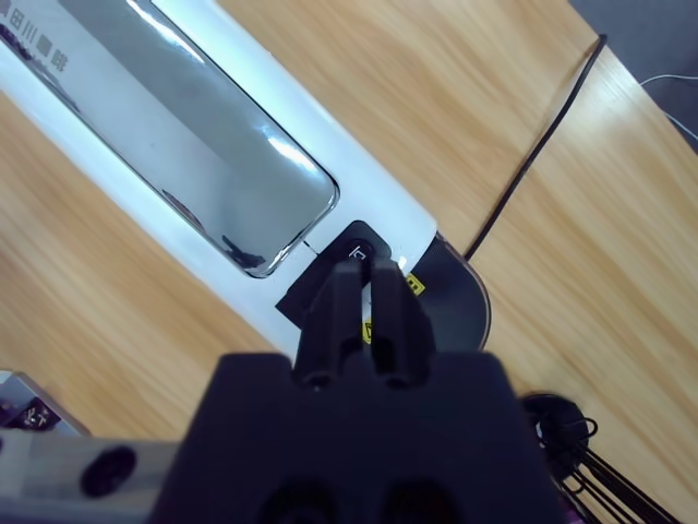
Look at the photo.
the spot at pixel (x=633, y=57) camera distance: 1063 millimeters
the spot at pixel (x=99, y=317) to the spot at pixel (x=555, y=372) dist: 493 millimeters
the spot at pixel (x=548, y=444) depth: 353 millimeters
